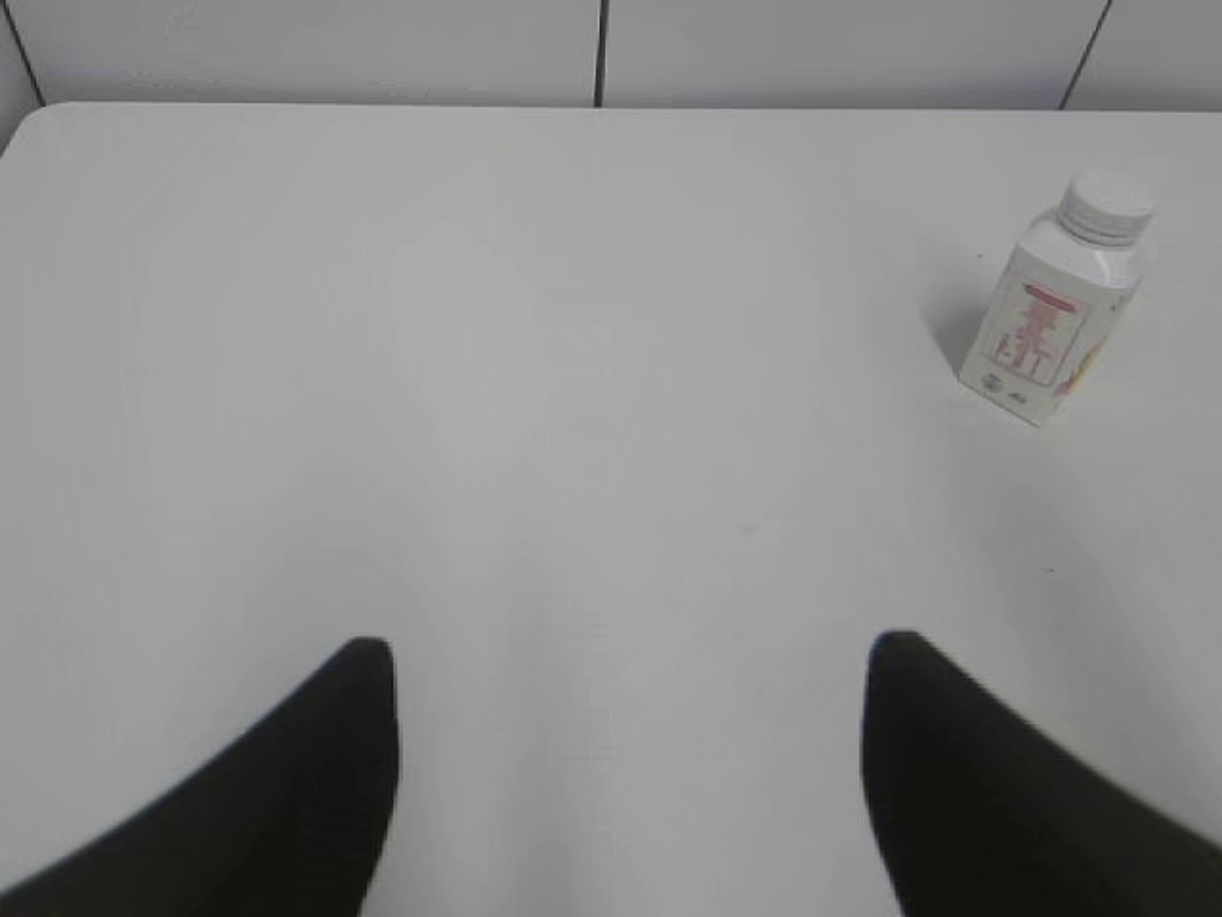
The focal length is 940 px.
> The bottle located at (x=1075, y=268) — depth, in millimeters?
The distance between the lens and the bottle located at (x=1075, y=268) is 411 mm.
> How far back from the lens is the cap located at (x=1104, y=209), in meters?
The cap located at (x=1104, y=209) appears at a camera distance of 0.400 m.
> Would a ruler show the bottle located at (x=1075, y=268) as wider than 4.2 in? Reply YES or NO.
NO
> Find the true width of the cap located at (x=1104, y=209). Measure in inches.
Edge to edge, the cap located at (x=1104, y=209) spans 1.4 in.
